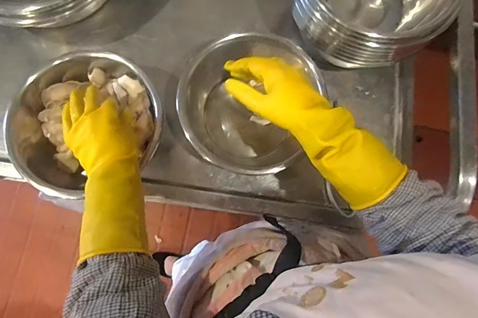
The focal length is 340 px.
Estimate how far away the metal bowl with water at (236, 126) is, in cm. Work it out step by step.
Opposite edges: (176, 94), (325, 94)
Physical size ≈ 25.7 cm
Size in pixels = 325 - 176 = 149 px
Depth = focal length · physical size / size in pixels = 340 · 25.7 / 149 = 58.6 cm
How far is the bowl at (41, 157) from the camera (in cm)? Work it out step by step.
Opposite edges: (3, 125), (163, 125)
Physical size ≈ 26.5 cm
Size in pixels = 163 - 3 = 160 px
Depth = focal length · physical size / size in pixels = 340 · 26.5 / 160 = 56.3 cm
